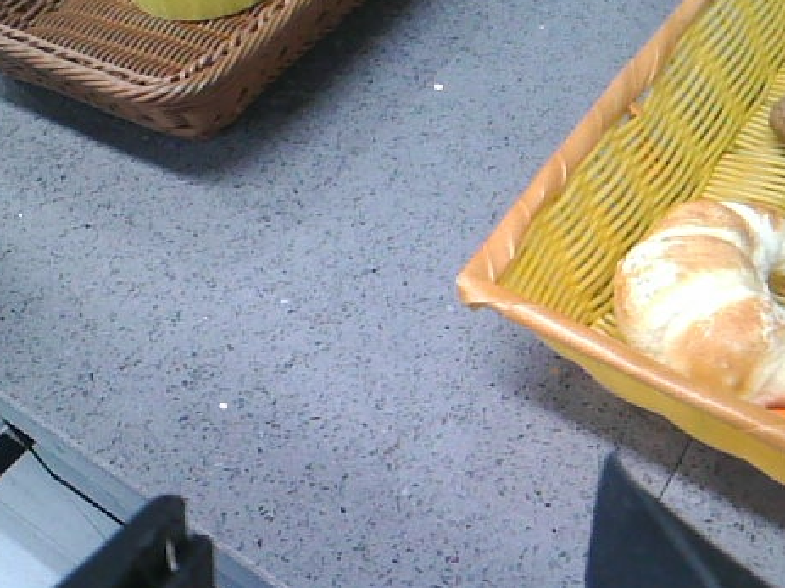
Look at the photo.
Operator: In image space from the wrist cam, does the gripper go up or down toward the yellow basket seen at (679, 129)?
Robot: up
Operator: Determine the left-right offset of the yellow basket seen at (679, 129) from the fingertips. Measure in centimeters. Round it. Use signs: + is right.
Robot: +14
Operator: Along the approach vector, what's the offset from the TCP to the yellow basket seen at (679, 129) (centimeters)? Round it.
Robot: 31
